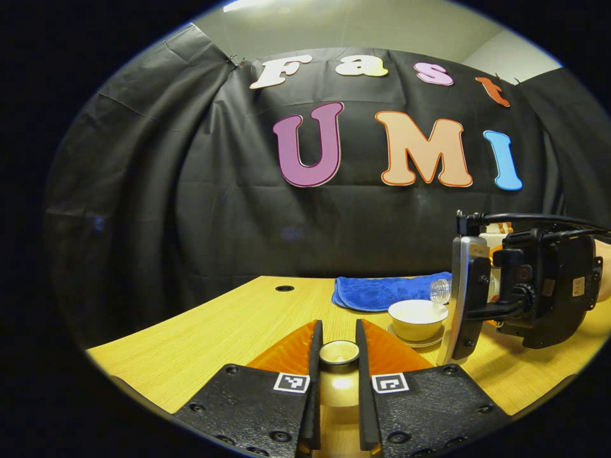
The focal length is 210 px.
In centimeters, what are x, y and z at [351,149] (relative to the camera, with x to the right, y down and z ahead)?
(13.7, -29.6, 61.2)

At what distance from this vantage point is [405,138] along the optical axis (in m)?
0.56

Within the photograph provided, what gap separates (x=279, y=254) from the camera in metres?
0.71

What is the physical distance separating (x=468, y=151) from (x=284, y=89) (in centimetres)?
77.0

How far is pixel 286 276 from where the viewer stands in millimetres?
717

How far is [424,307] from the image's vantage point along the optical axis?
0.792 ft

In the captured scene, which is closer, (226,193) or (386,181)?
(386,181)

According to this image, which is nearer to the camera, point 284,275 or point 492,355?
point 492,355

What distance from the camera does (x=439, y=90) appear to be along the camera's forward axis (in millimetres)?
519

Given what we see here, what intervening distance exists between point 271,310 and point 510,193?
90.8 cm

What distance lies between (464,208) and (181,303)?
1.04 m

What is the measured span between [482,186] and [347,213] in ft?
1.67

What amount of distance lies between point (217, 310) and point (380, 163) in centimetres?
63.4

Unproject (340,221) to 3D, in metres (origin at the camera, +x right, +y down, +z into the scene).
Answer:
(0.109, -0.029, 0.649)

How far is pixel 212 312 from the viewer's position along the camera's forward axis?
1.113 ft

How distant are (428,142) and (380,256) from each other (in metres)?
0.48

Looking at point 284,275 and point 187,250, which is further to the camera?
point 284,275

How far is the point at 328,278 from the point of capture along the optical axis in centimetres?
69.2

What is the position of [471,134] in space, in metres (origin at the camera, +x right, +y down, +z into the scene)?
(0.594, -0.422, 0.503)

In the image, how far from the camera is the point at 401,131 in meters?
0.56

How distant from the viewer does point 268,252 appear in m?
0.71
